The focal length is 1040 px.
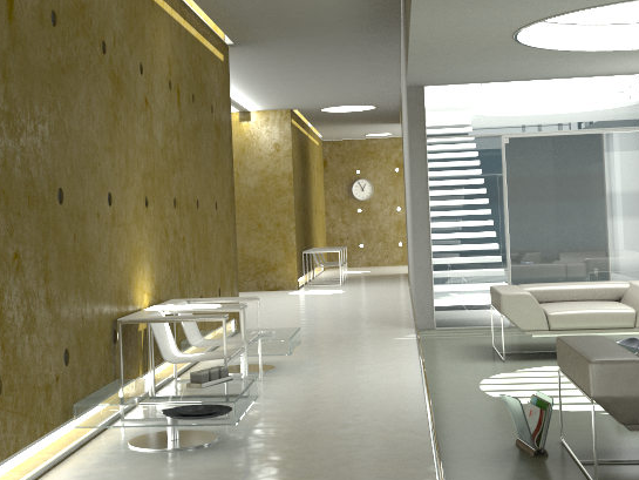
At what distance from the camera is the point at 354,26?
11027 mm

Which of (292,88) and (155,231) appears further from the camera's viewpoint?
(292,88)

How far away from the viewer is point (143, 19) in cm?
786

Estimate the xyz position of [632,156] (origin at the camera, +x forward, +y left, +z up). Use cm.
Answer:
(1139, -339, 91)

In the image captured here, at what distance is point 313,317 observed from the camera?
44.4 feet

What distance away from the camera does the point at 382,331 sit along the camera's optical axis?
1154cm

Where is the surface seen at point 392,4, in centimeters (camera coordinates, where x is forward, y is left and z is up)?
(996, -70, 227)

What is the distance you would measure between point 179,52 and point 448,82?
3.48 meters

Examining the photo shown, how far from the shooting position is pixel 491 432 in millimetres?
6050

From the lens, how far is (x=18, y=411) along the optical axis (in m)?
5.03

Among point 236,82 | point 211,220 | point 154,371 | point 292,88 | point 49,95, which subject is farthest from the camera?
point 292,88

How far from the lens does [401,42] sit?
479 inches

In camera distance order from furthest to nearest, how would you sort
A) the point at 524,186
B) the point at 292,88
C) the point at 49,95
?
the point at 292,88, the point at 524,186, the point at 49,95

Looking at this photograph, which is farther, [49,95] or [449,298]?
[449,298]

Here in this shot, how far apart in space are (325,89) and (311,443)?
10977 mm

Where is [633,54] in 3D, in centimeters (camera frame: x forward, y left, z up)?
(997, -299, 177)

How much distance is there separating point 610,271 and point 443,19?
4786 mm

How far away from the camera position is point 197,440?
6.05 m

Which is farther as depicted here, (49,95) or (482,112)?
(482,112)

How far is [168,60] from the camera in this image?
8.69 m

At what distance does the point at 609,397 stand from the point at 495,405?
7.18ft

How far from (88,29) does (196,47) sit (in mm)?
3627

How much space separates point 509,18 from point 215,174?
4.02 metres
